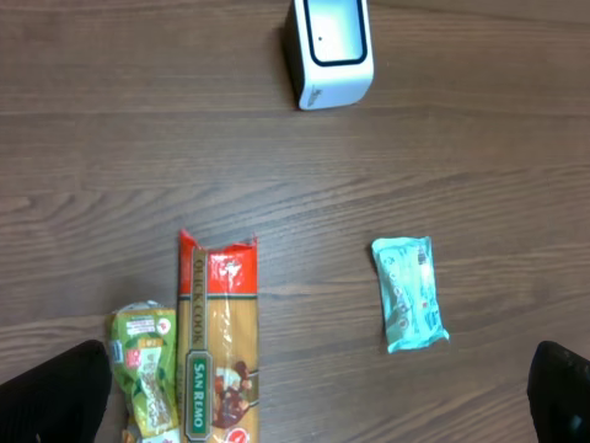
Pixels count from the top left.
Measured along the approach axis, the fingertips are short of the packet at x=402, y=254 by 35.0 cm.
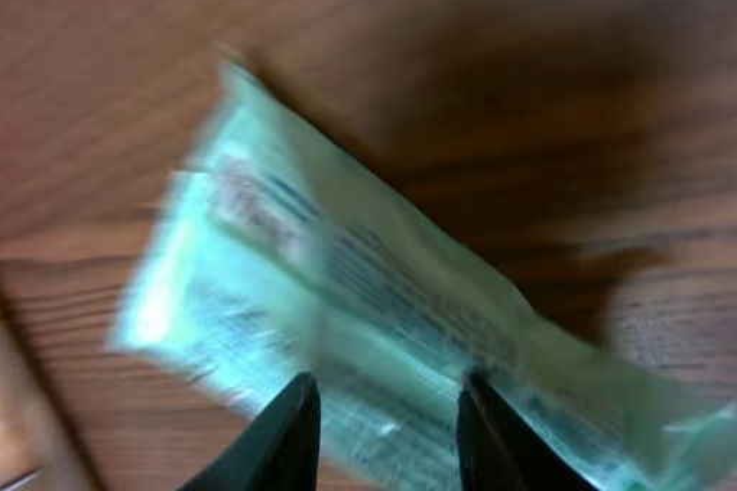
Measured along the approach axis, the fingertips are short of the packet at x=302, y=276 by 4.1 cm.
